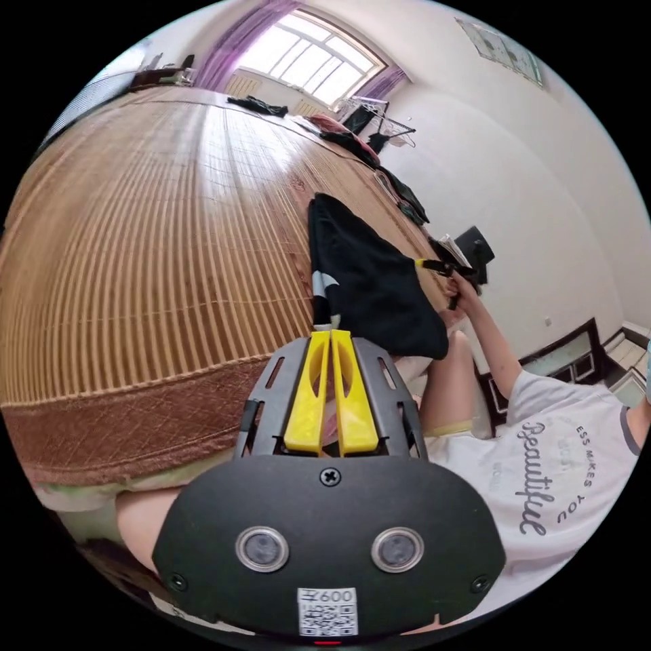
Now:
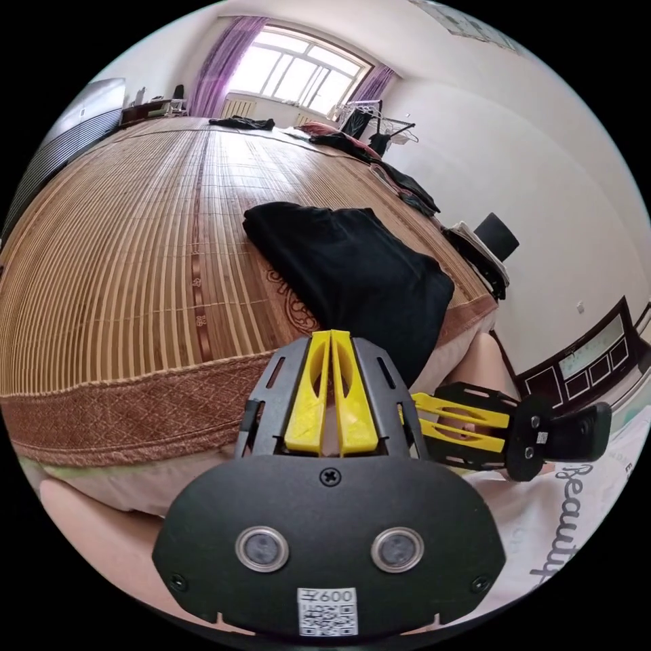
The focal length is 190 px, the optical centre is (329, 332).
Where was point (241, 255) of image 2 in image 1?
[308, 258]
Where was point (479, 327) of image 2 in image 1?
[454, 330]
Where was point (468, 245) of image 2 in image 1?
[450, 256]
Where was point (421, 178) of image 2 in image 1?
[412, 181]
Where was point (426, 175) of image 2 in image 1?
[418, 180]
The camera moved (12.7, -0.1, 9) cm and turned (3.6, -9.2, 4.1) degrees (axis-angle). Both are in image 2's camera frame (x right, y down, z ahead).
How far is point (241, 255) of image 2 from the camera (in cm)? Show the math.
In image 1: (308, 258)
Lens distortion: too large to triangulate
Depth ≈ 23.0 cm
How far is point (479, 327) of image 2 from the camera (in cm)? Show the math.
In image 1: (454, 330)
Lens distortion: too large to triangulate
Depth ≈ 48.0 cm
